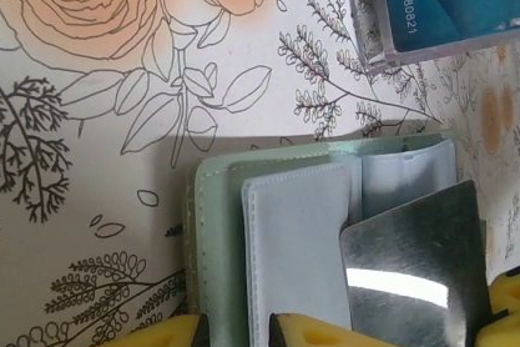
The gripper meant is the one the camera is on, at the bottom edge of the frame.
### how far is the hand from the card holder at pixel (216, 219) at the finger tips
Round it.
approx 2 cm

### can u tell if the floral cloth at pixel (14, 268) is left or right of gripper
Pretty sure it's left.

